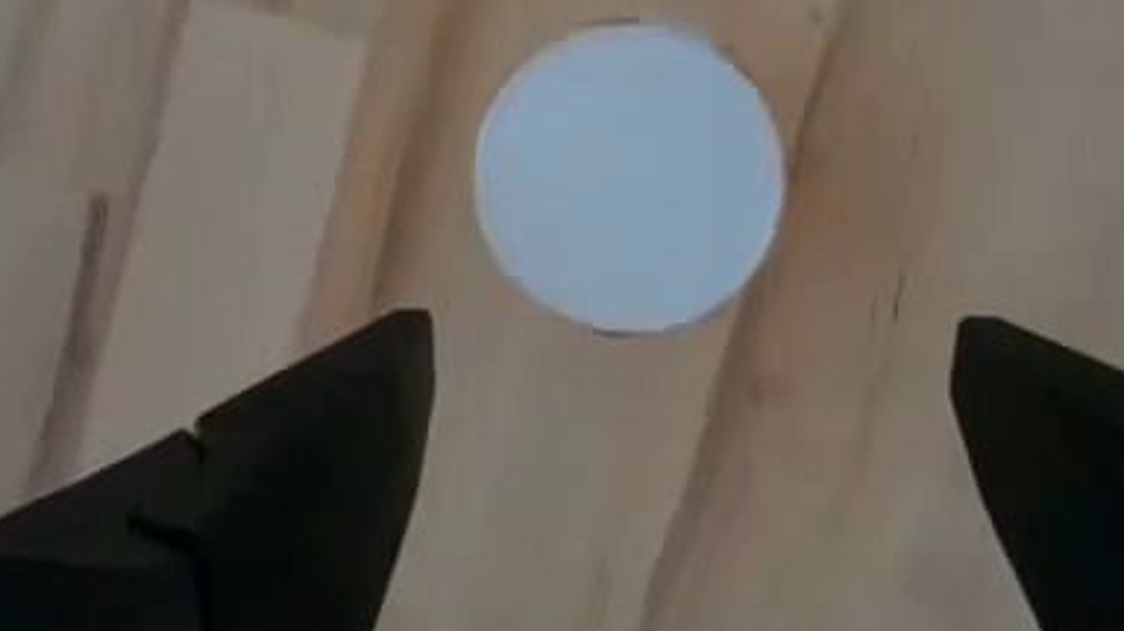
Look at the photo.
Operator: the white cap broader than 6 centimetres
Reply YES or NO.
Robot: NO
